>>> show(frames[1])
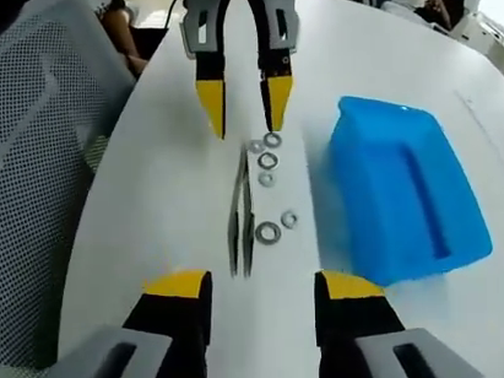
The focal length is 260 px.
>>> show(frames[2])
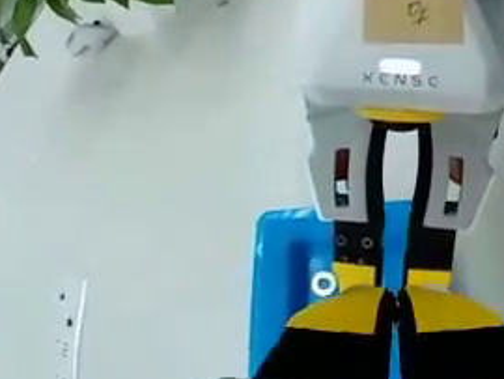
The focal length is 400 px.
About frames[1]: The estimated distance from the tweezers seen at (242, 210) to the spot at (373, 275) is 11.2 cm.
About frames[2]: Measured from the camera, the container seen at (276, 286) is 29.6 cm away.
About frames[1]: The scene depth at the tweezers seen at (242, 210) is 20.7 cm.
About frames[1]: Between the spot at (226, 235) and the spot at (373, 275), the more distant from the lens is the spot at (226, 235).
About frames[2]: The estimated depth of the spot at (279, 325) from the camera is 28.7 cm.
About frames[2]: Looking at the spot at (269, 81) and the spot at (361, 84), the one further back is the spot at (269, 81).
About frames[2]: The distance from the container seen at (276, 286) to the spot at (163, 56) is 39.1 cm.
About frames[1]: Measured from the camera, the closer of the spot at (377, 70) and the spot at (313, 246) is the spot at (313, 246).
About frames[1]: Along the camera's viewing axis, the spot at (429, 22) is 151.9 cm out.
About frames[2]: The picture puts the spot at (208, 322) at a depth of 33.6 cm.
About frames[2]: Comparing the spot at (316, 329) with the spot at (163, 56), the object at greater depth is the spot at (163, 56).
